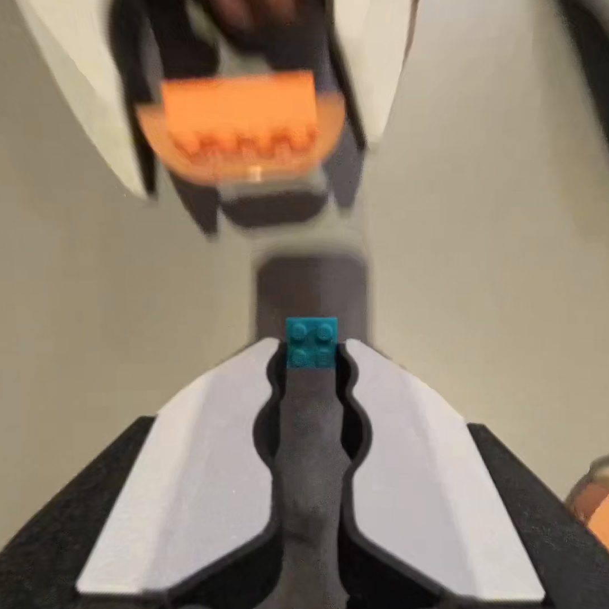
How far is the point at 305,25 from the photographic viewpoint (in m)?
0.218

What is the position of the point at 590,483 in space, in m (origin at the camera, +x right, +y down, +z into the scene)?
(0.111, 0.072, 0.165)

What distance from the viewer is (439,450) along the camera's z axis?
0.085 metres

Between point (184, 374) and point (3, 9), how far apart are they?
0.186 meters

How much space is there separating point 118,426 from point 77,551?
0.442 ft

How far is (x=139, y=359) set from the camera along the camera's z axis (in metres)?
0.194

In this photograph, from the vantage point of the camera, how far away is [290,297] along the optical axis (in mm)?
195

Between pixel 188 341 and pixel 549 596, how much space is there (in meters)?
0.162

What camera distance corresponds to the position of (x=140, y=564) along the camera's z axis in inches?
2.40

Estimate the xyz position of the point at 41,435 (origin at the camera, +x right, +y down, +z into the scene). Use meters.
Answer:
(-0.114, 0.059, 0.190)

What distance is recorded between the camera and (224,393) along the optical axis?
0.101 meters

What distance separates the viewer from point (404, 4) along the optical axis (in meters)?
0.108

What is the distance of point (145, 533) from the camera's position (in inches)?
2.61

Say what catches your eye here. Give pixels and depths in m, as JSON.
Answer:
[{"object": "small teal plate", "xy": [311, 342], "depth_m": 0.140}, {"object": "assembly", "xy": [238, 126], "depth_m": 0.105}]
